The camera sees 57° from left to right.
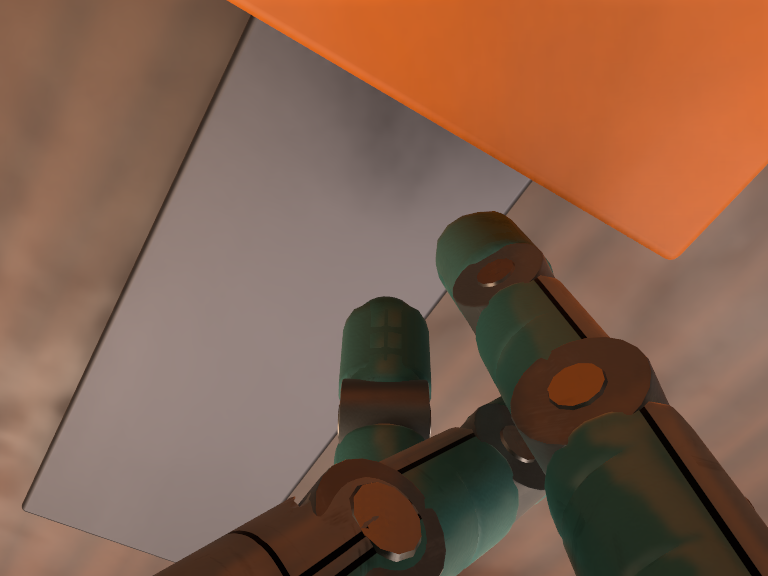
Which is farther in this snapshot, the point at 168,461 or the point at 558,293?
the point at 168,461

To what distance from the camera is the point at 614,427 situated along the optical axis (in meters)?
0.08

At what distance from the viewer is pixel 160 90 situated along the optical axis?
17.6cm

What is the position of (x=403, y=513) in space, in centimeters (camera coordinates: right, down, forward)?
(0.2, 2.6, 8.2)

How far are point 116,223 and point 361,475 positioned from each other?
140 millimetres

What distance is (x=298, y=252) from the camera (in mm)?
182

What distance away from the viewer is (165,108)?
179 mm

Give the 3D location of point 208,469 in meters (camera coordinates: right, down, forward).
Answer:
(-0.057, 0.058, 0.227)

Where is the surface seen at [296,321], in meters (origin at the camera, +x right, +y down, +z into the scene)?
(-0.024, 0.009, 0.194)

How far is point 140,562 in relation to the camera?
0.919 feet

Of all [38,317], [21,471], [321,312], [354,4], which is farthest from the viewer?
[21,471]

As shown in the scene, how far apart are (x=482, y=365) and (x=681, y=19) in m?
0.14

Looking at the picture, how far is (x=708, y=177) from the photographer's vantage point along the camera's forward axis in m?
0.11

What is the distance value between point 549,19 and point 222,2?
94mm

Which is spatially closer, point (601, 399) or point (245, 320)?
point (601, 399)

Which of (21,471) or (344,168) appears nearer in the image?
(344,168)

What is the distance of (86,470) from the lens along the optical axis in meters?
0.23

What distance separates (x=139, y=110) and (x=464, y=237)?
99mm

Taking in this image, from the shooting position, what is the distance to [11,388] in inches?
9.08

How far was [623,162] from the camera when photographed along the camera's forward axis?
0.11 m

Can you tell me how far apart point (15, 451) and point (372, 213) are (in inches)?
6.43

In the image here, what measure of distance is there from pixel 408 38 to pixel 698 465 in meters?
0.07

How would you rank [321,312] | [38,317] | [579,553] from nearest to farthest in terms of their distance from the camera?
[579,553], [321,312], [38,317]
